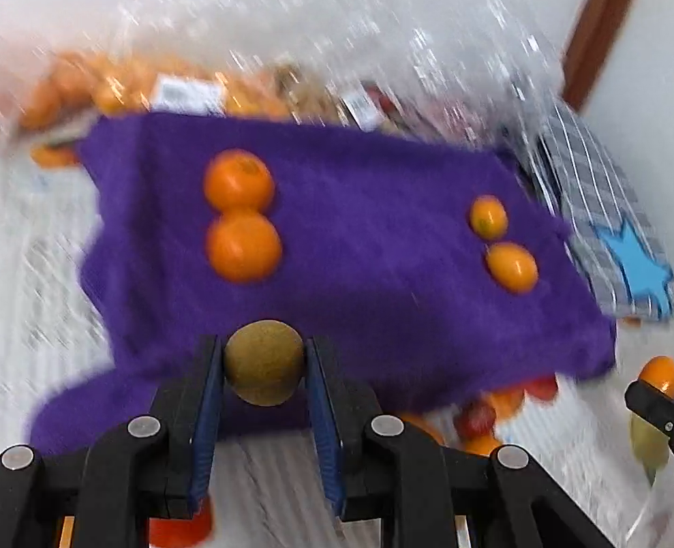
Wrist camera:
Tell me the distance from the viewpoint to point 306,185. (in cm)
30.6 cm.
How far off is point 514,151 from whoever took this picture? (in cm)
42.8 cm.
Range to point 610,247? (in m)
0.398 m.
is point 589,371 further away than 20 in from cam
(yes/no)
No.
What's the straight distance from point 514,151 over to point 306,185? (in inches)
10.4 in.
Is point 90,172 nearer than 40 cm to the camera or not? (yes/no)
Yes.
